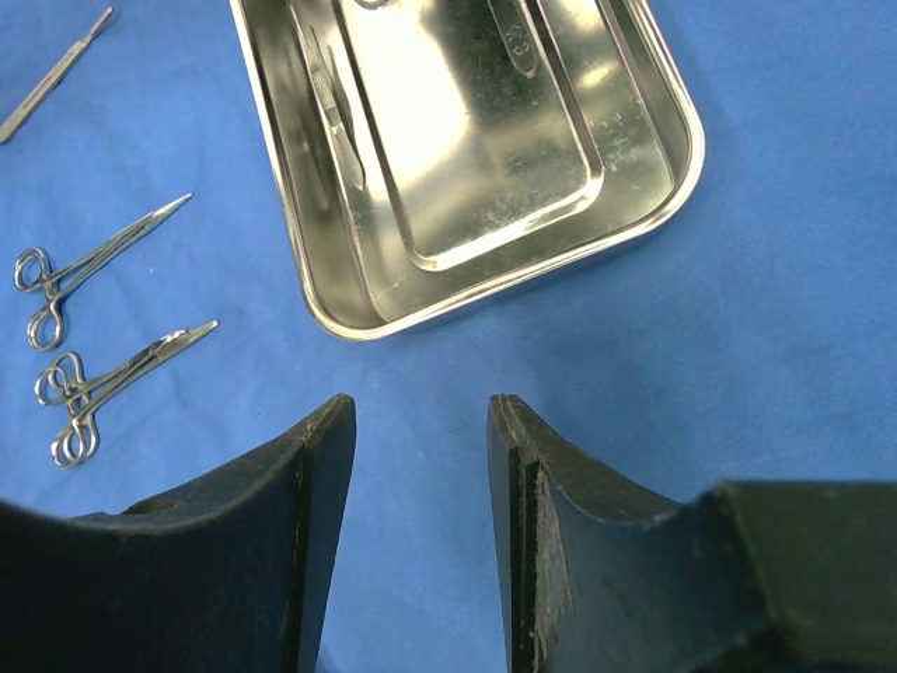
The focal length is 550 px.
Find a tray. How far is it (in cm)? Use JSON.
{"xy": [466, 147], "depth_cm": 25.4}
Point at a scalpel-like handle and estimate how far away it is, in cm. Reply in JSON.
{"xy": [73, 55], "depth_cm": 35.5}
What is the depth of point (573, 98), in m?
0.237
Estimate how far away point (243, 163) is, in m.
0.300
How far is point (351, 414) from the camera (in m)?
0.148
